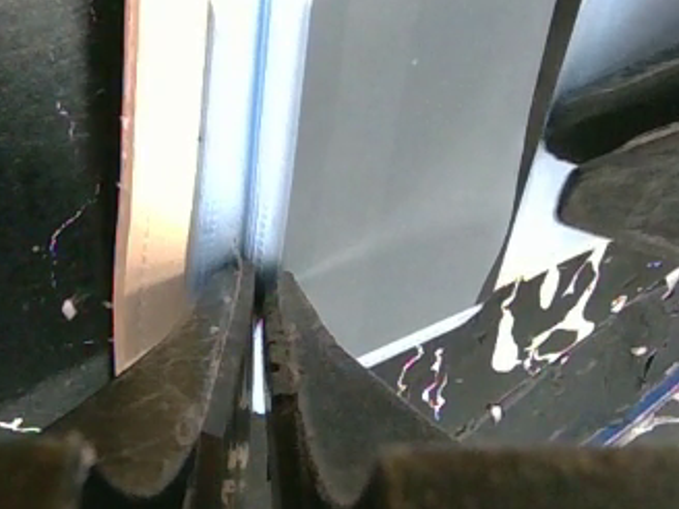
Q: distance between the point at (301, 210) and the point at (588, 143), in mm? Roughly is fine.
64 millimeters
Next, the distance between the point at (491, 212) and the point at (375, 218). Measure in mm. Roughly is fine.
31 millimeters
Give me the range from the camera to the point at (408, 478). Measure in mm. Roughly is fine.
34 millimeters
How far from the camera would you say the point at (588, 143) is, in mm? Roughly is fine.
174 millimeters
camera-to-point at (375, 218) minus camera-to-point at (69, 158), in mm? Roughly is fine.
34 millimeters
